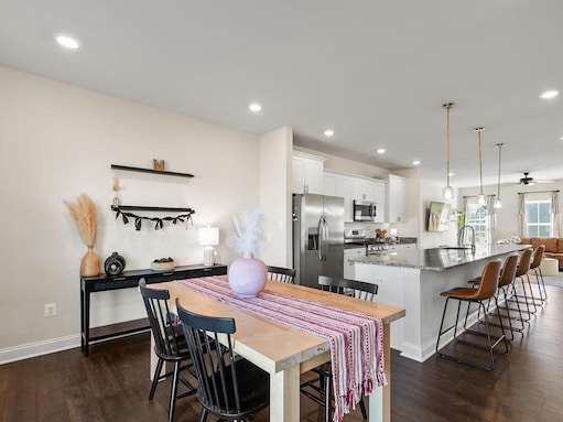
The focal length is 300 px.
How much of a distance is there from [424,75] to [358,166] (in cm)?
391

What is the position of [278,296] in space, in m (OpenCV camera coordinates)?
(-0.02, 0.61, 2.08)

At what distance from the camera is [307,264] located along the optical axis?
14.7 ft

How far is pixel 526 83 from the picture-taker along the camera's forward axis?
298 centimetres

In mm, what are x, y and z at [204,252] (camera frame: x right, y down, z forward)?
(-1016, 577, 4098)

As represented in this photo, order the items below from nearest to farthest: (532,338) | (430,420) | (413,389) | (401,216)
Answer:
(430,420) → (413,389) → (532,338) → (401,216)

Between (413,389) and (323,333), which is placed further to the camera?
(413,389)

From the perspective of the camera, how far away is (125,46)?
2.66 metres

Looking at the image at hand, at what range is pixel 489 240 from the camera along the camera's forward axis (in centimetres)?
1002

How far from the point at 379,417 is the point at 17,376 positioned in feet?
9.76

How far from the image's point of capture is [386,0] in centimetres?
200

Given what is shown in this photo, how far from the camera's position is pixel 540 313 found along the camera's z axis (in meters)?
4.10

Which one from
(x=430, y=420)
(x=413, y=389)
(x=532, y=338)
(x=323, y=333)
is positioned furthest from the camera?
(x=532, y=338)

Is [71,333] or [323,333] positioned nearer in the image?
[323,333]

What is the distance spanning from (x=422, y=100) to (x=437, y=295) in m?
2.21

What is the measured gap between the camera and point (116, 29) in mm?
2438

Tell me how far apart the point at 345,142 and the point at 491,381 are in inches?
157

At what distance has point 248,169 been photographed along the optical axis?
15.6 feet

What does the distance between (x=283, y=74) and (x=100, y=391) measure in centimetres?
313

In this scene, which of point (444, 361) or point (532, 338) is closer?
point (444, 361)

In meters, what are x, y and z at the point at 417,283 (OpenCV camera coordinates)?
(1.31, 0.71, 2.79)

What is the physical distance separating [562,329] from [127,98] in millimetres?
5884

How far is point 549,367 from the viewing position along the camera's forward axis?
2489 mm
